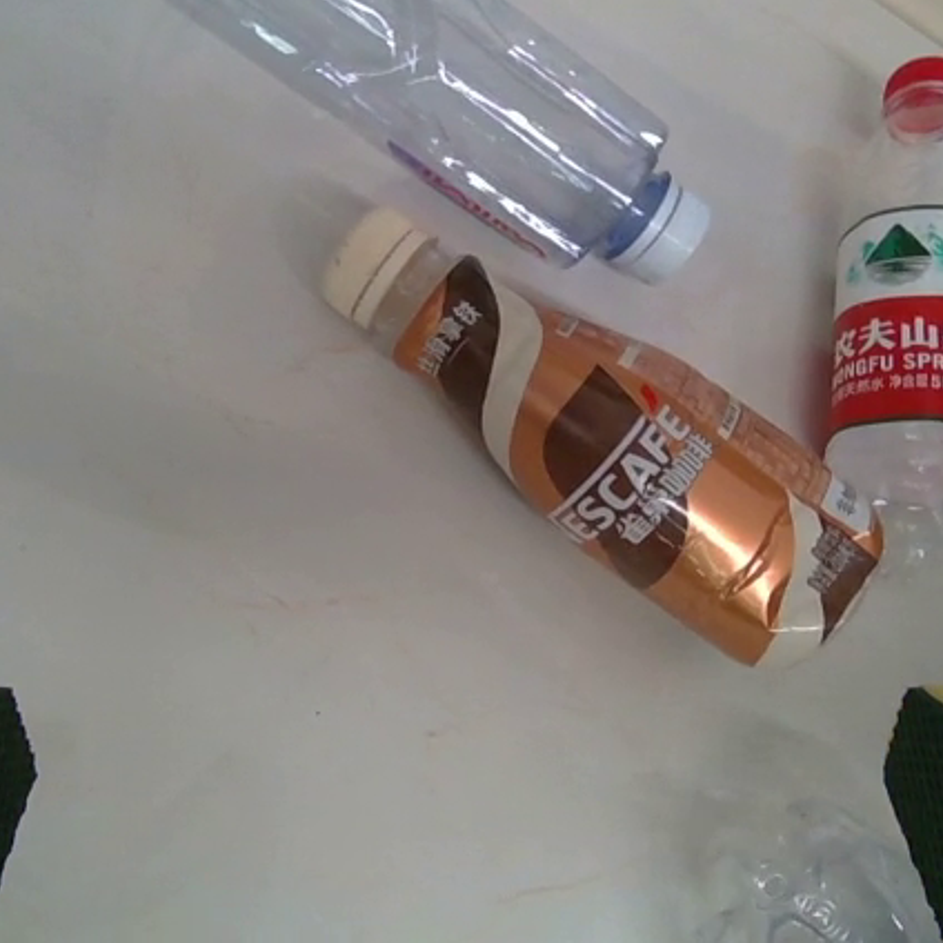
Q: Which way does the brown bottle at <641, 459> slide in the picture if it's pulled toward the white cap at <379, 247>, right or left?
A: Left.
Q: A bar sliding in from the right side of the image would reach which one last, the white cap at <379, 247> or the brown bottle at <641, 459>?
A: The white cap.
